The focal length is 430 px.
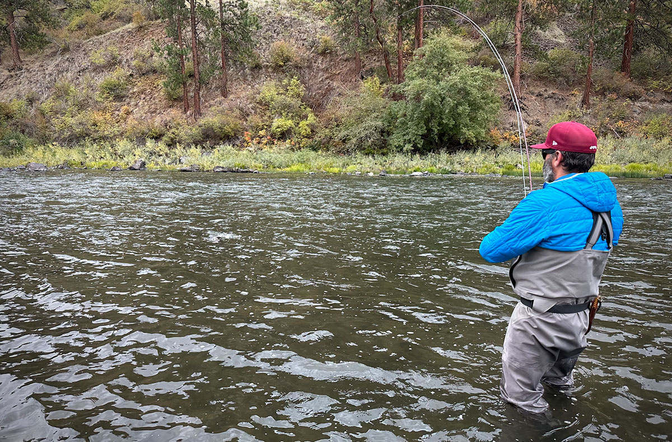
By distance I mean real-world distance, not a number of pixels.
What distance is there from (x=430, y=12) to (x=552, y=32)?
43.8 feet

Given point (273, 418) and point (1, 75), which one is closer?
point (273, 418)

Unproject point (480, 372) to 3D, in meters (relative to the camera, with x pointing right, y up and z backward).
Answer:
(1.29, -1.35, -3.86)

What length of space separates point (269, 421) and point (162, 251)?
17.9 ft

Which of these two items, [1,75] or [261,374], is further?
[1,75]

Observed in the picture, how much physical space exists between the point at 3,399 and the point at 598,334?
18.1 ft

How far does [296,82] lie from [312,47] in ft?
21.2

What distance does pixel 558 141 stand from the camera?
3010mm

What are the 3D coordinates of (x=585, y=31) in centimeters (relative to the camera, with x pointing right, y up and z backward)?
(1698, 1290, -2950)

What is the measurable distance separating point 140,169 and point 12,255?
2196 cm

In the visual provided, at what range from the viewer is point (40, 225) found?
10219 millimetres

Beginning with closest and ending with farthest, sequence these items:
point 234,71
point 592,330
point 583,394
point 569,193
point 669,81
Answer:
point 569,193
point 583,394
point 592,330
point 669,81
point 234,71

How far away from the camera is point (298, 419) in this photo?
10.5 feet

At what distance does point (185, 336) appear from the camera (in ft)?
14.9

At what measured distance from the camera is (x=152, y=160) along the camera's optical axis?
3125 centimetres

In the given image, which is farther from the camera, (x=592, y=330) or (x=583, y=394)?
(x=592, y=330)

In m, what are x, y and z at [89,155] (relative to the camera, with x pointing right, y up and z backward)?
(-18.55, 4.90, -32.59)

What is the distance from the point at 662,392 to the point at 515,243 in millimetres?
1979

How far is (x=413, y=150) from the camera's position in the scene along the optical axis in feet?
97.6

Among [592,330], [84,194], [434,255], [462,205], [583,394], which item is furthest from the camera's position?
[84,194]

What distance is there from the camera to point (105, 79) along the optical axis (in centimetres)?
4219

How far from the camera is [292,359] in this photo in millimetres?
4098

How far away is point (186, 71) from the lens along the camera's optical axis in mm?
39375
